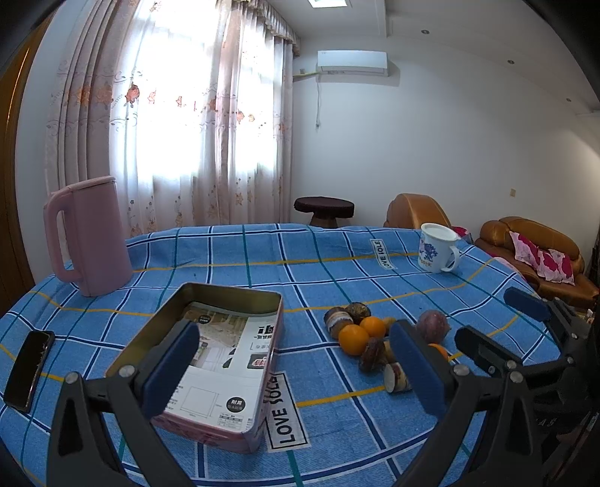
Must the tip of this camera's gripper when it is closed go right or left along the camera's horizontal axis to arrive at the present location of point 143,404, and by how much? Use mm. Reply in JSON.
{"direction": "left", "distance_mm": 50}

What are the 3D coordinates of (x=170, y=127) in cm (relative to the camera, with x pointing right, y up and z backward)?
(-68.5, 71.7, -99.0)

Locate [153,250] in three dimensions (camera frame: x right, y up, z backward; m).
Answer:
(-0.318, 0.014, -0.453)

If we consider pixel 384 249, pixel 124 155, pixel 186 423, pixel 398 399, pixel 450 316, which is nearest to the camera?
pixel 186 423

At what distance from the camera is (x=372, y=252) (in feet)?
1.703

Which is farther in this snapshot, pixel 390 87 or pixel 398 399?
pixel 390 87

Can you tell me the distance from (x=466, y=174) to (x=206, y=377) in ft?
9.562

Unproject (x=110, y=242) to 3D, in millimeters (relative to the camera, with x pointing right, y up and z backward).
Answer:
(-344, 26, -329)

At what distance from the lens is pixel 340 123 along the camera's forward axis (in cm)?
226.7

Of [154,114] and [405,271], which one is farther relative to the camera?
[154,114]

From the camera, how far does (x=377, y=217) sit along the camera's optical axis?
250.2cm

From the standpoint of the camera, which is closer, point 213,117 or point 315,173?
point 213,117

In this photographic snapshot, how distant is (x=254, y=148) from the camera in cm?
189.5

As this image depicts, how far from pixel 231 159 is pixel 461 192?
243.9 centimetres

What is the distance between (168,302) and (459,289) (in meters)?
0.539

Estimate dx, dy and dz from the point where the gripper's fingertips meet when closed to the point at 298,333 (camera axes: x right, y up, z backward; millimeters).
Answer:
(7, -68, -163)

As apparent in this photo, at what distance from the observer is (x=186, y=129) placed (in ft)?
3.633

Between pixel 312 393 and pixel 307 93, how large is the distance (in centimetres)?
290.1

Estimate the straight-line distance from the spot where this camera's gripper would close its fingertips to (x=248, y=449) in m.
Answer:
0.125

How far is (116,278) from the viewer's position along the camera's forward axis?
34.6 cm

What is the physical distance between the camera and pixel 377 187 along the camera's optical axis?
239.5cm

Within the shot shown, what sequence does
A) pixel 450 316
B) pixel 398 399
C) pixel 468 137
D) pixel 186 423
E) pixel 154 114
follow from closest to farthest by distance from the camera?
pixel 186 423, pixel 398 399, pixel 450 316, pixel 154 114, pixel 468 137

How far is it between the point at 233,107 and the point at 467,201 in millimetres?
2593

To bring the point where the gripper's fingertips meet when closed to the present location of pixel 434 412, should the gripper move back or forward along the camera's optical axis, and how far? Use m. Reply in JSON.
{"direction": "back", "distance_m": 0.074}

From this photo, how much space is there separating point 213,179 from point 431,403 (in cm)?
154.8

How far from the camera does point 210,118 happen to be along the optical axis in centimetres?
119.6

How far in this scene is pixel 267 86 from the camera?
1.766 m
